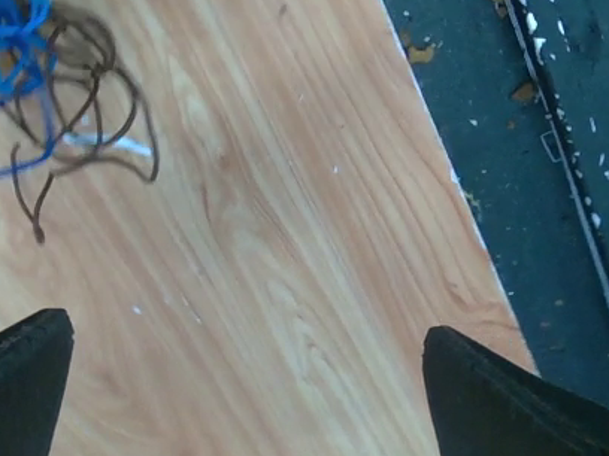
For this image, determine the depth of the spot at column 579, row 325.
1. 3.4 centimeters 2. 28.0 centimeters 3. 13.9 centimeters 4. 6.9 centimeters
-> 2. 28.0 centimeters
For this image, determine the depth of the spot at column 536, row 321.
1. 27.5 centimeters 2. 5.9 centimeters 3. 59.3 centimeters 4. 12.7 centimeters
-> 1. 27.5 centimeters
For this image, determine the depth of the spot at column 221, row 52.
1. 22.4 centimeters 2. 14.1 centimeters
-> 1. 22.4 centimeters
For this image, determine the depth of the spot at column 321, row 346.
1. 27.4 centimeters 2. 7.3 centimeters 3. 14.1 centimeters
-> 1. 27.4 centimeters
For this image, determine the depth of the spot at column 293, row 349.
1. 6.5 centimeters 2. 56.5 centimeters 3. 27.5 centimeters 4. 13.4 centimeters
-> 3. 27.5 centimeters
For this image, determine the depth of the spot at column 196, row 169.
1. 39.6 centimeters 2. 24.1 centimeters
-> 2. 24.1 centimeters
